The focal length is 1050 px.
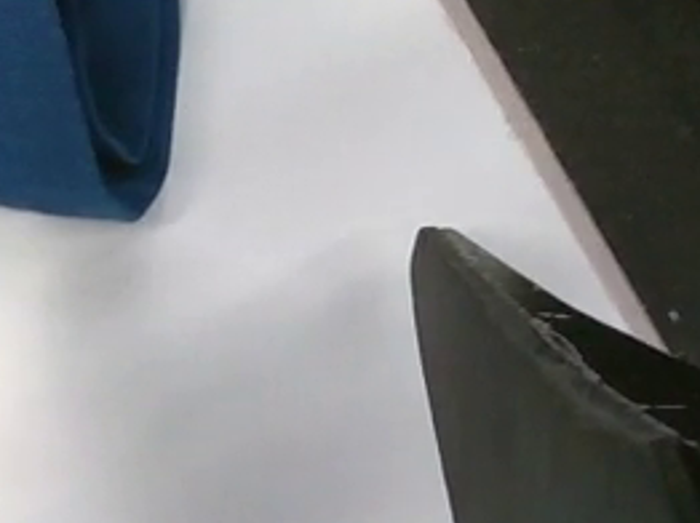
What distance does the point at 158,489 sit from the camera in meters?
0.202

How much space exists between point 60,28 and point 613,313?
0.096m

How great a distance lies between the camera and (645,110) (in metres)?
0.157

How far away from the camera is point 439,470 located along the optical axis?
0.613ft

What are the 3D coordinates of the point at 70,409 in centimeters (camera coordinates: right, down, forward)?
(-5.4, 2.9, 20.0)

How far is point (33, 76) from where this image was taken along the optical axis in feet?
0.510

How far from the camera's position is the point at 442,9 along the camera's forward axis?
158mm

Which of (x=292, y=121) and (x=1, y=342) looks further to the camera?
(x=1, y=342)

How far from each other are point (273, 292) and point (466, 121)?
0.146 ft

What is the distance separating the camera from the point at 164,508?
203 mm

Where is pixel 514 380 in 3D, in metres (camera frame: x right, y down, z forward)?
(0.016, 0.012, 0.113)

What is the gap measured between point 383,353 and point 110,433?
0.057 metres

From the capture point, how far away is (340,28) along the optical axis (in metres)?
0.162

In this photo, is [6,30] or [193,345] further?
[193,345]

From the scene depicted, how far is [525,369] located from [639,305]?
0.216ft

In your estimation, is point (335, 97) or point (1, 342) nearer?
point (335, 97)

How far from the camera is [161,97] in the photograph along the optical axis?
171 mm

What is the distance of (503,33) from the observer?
158 millimetres

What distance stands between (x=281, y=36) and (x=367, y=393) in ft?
0.206

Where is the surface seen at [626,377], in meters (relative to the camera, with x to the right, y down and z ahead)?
(0.024, 0.010, 0.099)

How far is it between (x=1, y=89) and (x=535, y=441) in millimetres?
99
